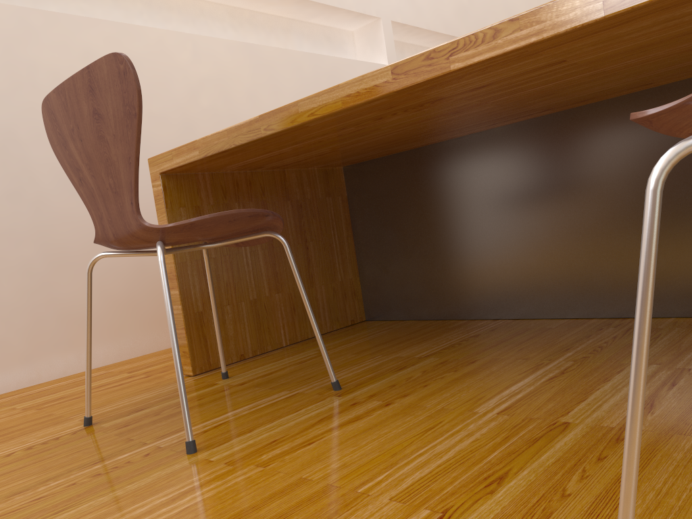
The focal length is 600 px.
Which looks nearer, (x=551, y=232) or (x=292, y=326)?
(x=551, y=232)

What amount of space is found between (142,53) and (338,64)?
1.09 meters

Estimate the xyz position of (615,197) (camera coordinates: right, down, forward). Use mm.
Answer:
(684, -157, 1521)

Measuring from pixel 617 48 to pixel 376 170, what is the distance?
1108 mm

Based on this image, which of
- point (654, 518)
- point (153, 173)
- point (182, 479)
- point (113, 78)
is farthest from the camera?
point (153, 173)

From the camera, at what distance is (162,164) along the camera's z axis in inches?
62.6

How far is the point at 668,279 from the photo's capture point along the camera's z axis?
57.6 inches

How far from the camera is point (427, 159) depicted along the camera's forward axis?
6.19 feet

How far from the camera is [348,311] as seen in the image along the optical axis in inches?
82.6

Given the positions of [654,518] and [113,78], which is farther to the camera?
[113,78]

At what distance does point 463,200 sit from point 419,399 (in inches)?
33.7

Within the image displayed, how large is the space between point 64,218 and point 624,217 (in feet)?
5.59

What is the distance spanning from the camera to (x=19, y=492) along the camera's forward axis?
0.94 meters

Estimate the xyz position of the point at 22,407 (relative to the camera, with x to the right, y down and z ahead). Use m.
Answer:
(-0.85, 0.39, 1.58)

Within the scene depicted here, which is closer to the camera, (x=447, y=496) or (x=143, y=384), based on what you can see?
(x=447, y=496)

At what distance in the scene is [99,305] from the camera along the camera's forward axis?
2.05 metres

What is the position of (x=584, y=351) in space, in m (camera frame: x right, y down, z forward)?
(0.51, 0.20, 1.28)

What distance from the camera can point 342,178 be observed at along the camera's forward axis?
2.13m

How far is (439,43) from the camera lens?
397 centimetres

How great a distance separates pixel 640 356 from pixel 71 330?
6.20ft

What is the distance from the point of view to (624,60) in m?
1.08

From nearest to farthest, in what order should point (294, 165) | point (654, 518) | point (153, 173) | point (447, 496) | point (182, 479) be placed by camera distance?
point (654, 518) < point (447, 496) < point (182, 479) < point (153, 173) < point (294, 165)

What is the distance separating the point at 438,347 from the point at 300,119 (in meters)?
0.69
